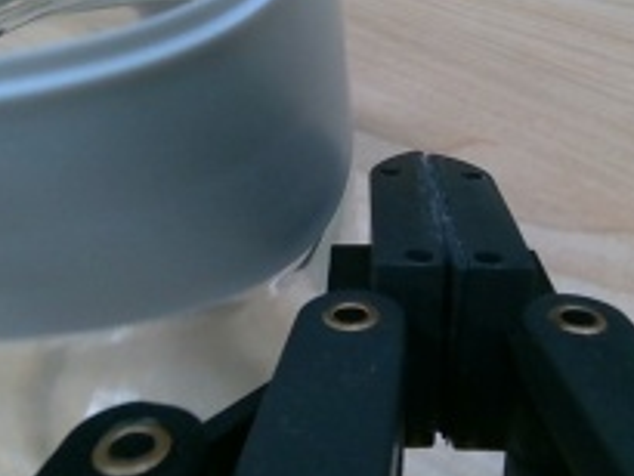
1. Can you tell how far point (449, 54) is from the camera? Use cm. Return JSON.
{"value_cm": 21}
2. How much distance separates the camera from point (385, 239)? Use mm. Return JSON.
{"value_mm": 85}
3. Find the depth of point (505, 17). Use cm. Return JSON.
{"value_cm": 22}
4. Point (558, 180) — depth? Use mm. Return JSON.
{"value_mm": 174}
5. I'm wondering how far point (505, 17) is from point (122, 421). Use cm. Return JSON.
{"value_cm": 20}
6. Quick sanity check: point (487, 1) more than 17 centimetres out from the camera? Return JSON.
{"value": true}
